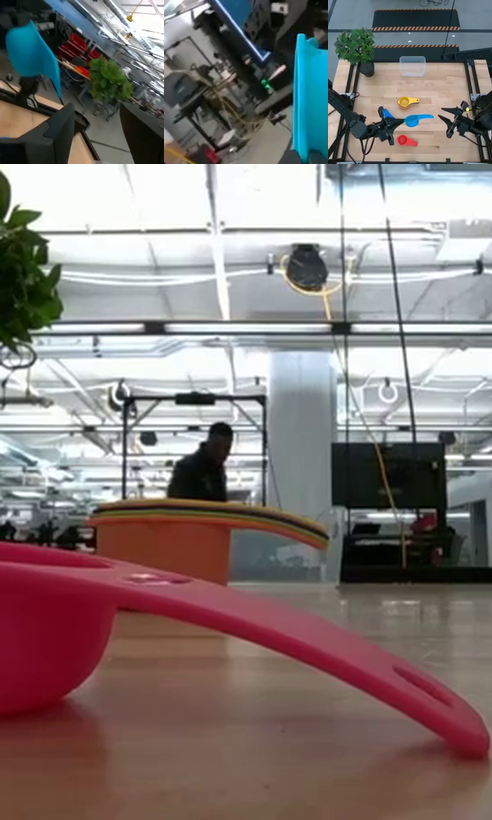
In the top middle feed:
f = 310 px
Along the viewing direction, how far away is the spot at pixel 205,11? About 1.19 m
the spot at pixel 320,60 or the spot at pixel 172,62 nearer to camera The spot at pixel 320,60
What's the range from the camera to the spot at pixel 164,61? About 5.70 m
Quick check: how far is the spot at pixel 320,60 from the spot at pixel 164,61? About 5.77 m
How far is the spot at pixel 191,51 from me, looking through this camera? About 5.76 m
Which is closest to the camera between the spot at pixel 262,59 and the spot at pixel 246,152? The spot at pixel 262,59
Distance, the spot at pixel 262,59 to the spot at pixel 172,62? About 4.80 m
